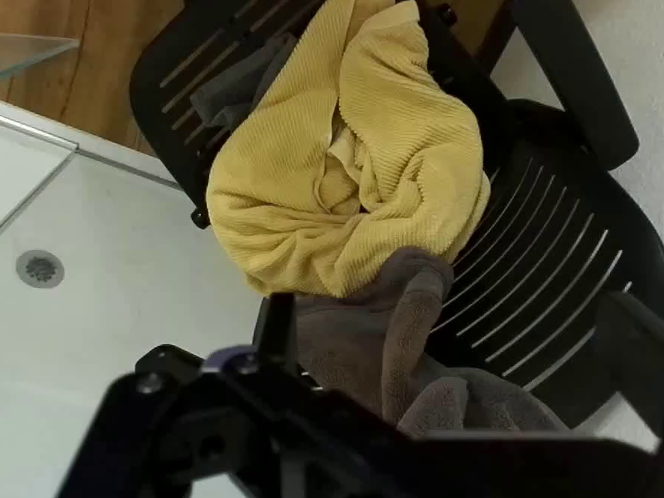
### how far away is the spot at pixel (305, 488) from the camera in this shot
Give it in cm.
about 10.0 cm

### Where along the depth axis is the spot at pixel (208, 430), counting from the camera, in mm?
about 113 mm

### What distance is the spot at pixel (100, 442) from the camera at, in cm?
about 9.4 cm

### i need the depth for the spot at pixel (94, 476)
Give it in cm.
about 8.6 cm

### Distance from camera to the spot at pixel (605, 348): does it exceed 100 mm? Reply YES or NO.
YES

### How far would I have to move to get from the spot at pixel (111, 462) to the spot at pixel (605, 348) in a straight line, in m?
about 0.130 m

